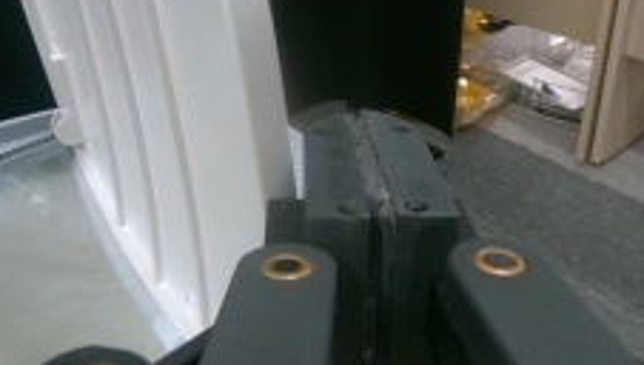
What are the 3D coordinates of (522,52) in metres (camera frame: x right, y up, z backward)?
(0.665, 0.432, -2.046)

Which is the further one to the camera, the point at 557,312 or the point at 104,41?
the point at 104,41

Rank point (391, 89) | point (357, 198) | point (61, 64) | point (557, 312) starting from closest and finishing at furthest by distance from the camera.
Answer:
1. point (557, 312)
2. point (357, 198)
3. point (61, 64)
4. point (391, 89)

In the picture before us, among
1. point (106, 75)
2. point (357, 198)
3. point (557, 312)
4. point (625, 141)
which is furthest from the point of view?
point (625, 141)

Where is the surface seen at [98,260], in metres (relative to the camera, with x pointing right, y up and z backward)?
(-0.093, -0.032, -0.257)

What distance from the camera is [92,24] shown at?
0.554 ft

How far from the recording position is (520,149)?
1.739m

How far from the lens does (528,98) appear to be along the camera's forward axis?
6.223ft

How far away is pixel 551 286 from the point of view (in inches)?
2.82

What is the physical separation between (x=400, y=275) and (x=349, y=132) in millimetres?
42

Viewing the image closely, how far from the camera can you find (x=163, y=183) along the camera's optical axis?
0.164 meters

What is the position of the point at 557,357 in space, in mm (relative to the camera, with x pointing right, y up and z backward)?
(22, -16, -61)

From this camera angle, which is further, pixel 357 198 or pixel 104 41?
pixel 104 41

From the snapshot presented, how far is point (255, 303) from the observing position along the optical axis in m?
0.068

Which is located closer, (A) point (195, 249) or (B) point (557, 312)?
(B) point (557, 312)

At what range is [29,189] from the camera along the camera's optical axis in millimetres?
238

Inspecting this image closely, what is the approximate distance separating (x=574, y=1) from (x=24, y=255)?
1.520 meters

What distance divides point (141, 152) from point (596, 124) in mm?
1619

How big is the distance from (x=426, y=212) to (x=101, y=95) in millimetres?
139

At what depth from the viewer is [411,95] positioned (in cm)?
143.2

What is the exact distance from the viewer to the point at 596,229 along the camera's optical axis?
1.475 meters

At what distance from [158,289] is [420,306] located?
0.129m

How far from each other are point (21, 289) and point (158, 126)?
151mm
